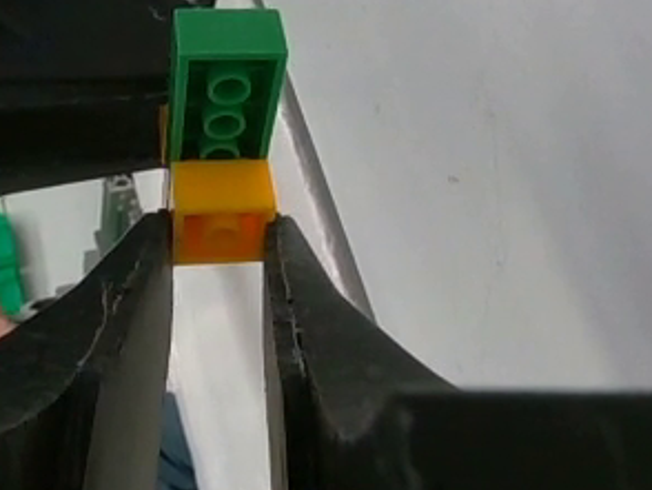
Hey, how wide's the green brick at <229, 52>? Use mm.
Maybe 16 mm.

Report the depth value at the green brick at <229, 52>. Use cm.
I'd say 12.3 cm.

